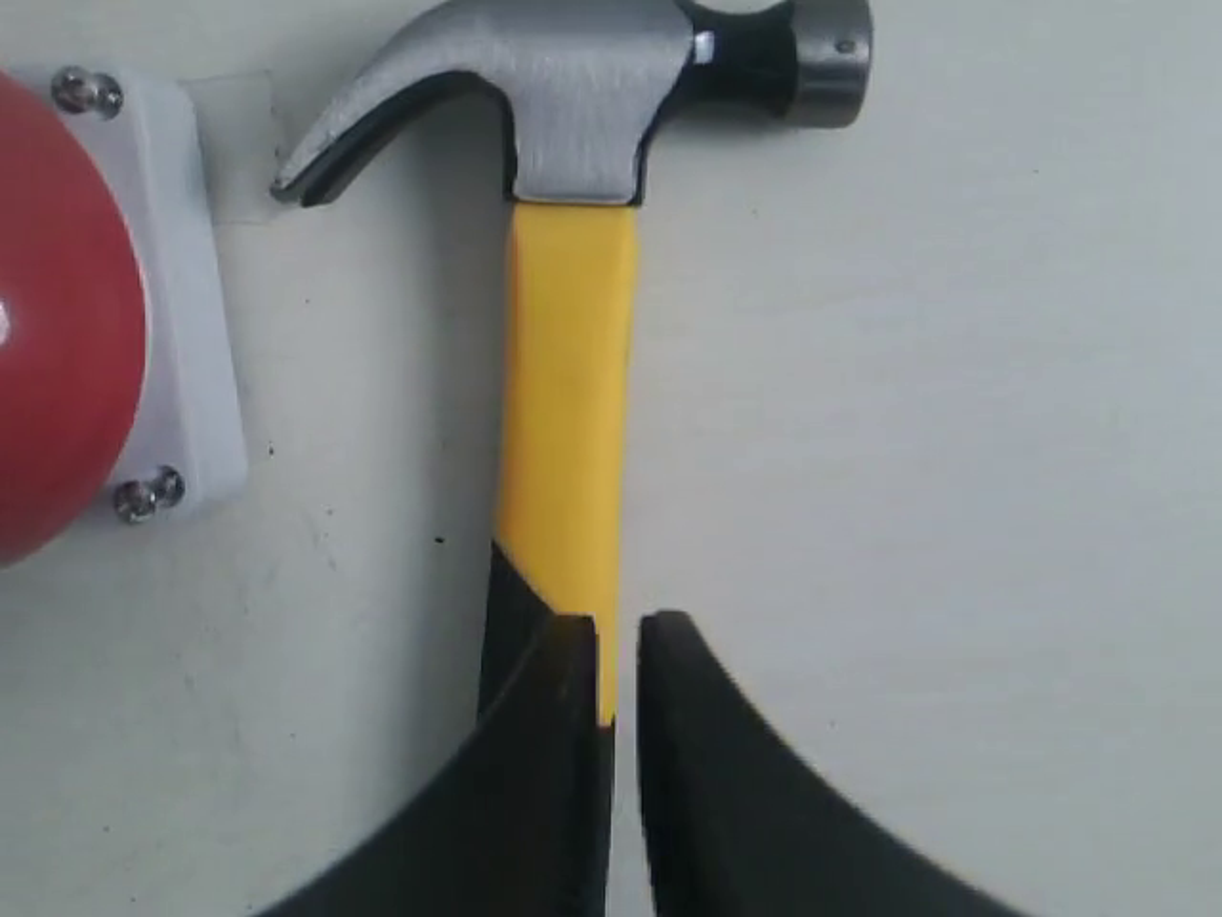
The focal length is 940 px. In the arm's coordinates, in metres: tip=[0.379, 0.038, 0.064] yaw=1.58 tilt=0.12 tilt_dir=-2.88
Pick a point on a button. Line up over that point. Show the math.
Button: pixel (58, 344)
Going straight down, the gripper lands at: (622, 513)
Offset right in the picture ≈ -0.089 m
Offset up in the picture ≈ 0.037 m
Picture right, in the arm's axes = (cos(yaw), sin(yaw)) = (cos(1.58), sin(1.58)) = (-0.009, 1.000)
Picture up, in the arm's axes = (-sin(yaw), cos(yaw)) = (-1.000, -0.009)
Move = offset right × picture right + offset up × picture up = -0.089 × (-0.009, 1.000) + 0.037 × (-1.000, -0.009) = (-0.036, -0.089) m
Goal = tip + move = (0.379, 0.038) + (-0.036, -0.089) = (0.343, -0.051) m
Length of the move = √((-0.036)² + (-0.089)²) = 0.096 m
Lined up to begin with (within 0.02 m)? 0.096 ≥ 0.02, so no
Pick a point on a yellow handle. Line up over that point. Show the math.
Yellow handle: pixel (568, 383)
Going straight down, the gripper lands at: (622, 513)
Offset right in the picture ≈ -0.011 m
Offset up in the picture ≈ 0.026 m
Picture right, in the arm's axes = (cos(yaw), sin(yaw)) = (cos(1.58), sin(1.58)) = (-0.009, 1.000)
Picture up, in the arm's axes = (-sin(yaw), cos(yaw)) = (-1.000, -0.009)
Move = offset right × picture right + offset up × picture up = -0.011 × (-0.009, 1.000) + 0.026 × (-1.000, -0.009) = (-0.026, -0.011) m
Goal = tip + move = (0.379, 0.038) + (-0.026, -0.011) = (0.353, 0.027) m
Length of the move = √((-0.026)² + (-0.011)²) = 0.028 m
Lined up to begin with (within 0.02 m)? 0.028 ≥ 0.02, so no
